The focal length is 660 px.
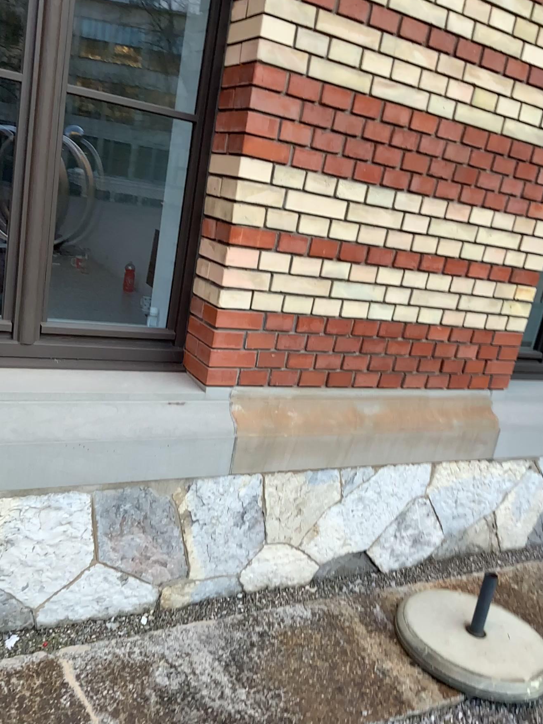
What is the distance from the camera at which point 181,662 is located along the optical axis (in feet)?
7.10

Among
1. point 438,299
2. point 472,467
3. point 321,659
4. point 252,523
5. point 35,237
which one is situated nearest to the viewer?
point 35,237

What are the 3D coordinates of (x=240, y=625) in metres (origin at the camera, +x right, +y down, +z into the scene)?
(-0.11, 0.97, 2.41)

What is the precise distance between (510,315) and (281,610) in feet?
5.35

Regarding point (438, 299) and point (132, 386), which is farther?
point (438, 299)

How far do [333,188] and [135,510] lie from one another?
51.6 inches

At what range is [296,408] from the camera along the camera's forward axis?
2.50 metres

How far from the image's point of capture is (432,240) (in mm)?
2605

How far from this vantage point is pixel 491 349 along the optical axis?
297 centimetres

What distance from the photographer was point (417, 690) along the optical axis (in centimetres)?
225

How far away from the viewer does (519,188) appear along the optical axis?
2734 millimetres

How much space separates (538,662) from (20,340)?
216cm

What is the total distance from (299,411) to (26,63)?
147cm

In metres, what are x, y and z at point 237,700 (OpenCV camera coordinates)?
(-0.11, 1.05, 2.04)

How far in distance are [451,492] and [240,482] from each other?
3.69 ft

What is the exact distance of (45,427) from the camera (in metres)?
2.01

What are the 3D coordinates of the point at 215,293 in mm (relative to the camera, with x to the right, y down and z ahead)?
(-196, -241, 2319)

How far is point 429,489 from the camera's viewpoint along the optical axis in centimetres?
292

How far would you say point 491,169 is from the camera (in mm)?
2626

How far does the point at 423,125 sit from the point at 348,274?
60cm

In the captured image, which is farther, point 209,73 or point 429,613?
point 429,613

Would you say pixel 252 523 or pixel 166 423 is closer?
pixel 166 423

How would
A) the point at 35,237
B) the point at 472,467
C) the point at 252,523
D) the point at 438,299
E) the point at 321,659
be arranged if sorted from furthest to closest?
1. the point at 472,467
2. the point at 438,299
3. the point at 252,523
4. the point at 321,659
5. the point at 35,237
